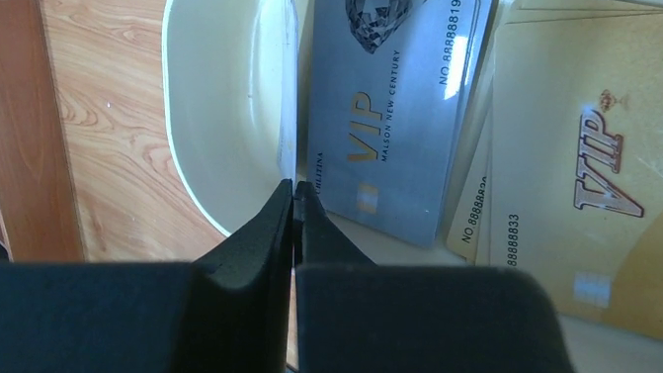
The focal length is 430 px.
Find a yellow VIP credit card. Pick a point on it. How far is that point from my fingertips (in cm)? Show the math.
Where the fingertips would meet: pixel (297, 193), depth: about 14.9 cm
Yellow VIP credit card: pixel (614, 174), depth: about 11.1 cm
Forward = object depth - fingertip depth = 11.1 - 14.9 = -3.8 cm
Right of the fingertips: about 8.5 cm
Down from the fingertips: about -1.0 cm
Straight-line distance = sqrt(forward^2 + right^2 + down^2) = sqrt((-3.8)^2 + 8.5^2 + (-1.0)^2) = 9.4 cm
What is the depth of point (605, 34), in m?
0.105
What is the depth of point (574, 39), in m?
0.109
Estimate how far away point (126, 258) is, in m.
0.309
